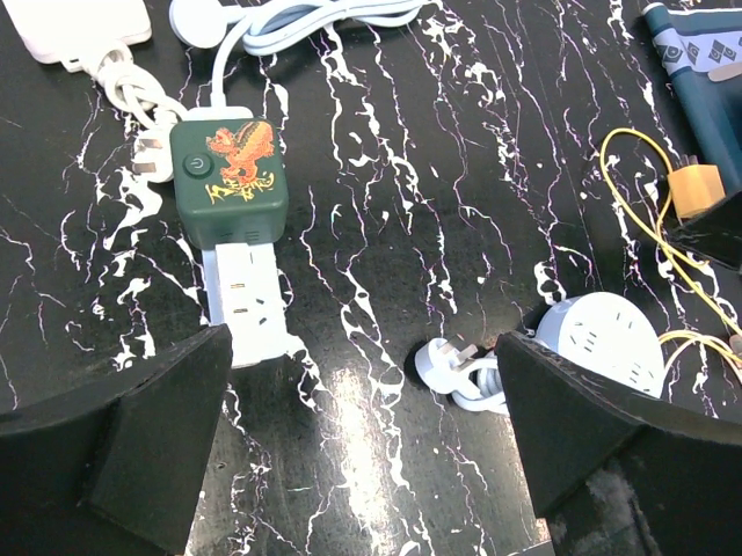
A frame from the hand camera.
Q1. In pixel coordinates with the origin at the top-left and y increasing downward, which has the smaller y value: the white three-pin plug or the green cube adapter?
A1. the green cube adapter

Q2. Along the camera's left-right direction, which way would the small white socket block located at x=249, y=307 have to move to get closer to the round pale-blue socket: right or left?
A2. right

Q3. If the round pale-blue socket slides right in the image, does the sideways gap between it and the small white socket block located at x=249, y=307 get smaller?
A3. no

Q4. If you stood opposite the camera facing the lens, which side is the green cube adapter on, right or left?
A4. right

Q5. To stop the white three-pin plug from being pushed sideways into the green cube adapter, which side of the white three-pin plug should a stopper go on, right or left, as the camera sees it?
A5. left

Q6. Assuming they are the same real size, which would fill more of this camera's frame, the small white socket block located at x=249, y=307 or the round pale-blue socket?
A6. the small white socket block

